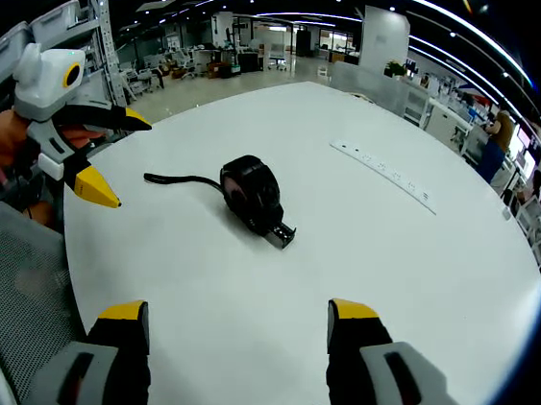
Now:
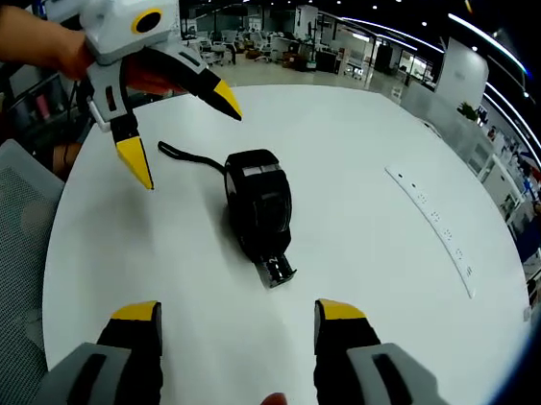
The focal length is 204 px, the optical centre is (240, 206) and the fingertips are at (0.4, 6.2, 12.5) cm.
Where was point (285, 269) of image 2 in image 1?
[287, 231]
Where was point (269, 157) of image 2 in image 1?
[254, 159]
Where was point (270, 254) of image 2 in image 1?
[273, 226]
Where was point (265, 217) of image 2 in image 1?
[267, 199]
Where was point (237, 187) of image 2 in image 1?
[240, 184]
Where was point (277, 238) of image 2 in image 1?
[274, 213]
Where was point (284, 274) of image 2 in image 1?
[288, 235]
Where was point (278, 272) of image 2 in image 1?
[284, 235]
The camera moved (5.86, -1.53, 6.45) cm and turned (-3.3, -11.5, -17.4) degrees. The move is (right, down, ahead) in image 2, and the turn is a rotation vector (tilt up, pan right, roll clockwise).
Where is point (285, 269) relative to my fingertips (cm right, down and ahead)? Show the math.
Same point in image 1: (287, 231)
Lens distortion: small
With the camera's turn undone = (287, 231) rotated by (3.3, 11.5, 17.4) degrees = (323, 241)
Parallax in x = 323 − 285 = 38 px
Pixels from centre = 323 − 240 = 83 px
Depth = (focal length × move right − pixels from centre × move ahead) / parallax = (204 × 5.86 − 83 × 6.45) / 38 = (1195.44 − 535.35) / 38 = 660.09 / 38 = 17.4 cm
Right of the camera ≈ 4.1 cm
Down from the camera ≈ 5.6 cm
From the fingertips = (right, down, depth) − fingertips = (4.1, 5.6, 17.4) − (0.4, 6.2, 12.5) = (3.7, -0.6, 4.9) cm
Between the fingers? no
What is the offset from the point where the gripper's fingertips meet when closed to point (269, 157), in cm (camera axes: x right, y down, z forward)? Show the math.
Same point in image 1: (254, 159)
Lens distortion: small
With the camera's turn undone = (254, 159) rotated by (3.3, 11.5, 17.4) degrees = (312, 157)
Parallax in x = 312 − 269 = 43 px
Pixels from centre = 312 − 240 = 72 px
Depth = (focal length × move right − pixels from centre × move ahead) / parallax = (204 × 5.86 − 72 × 6.45) / 43 = (1195.44 − 464.4) / 43 = 731.04 / 43 = 17.0 cm
Right of the camera = (x − centre x) × depth / focal length = (269 − 240) × 17.0 / 204 = 2.4 cm
Down from the camera = (y − centre y) × depth / focal length = (157 − 206) × 17.0 / 204 = -4.1 cm
From the fingertips = (right, down, depth) − fingertips = (2.4, -4.1, 17.0) − (0.4, 6.2, 12.5) = (2.0, -10.3, 4.5) cm
Between the fingers? no
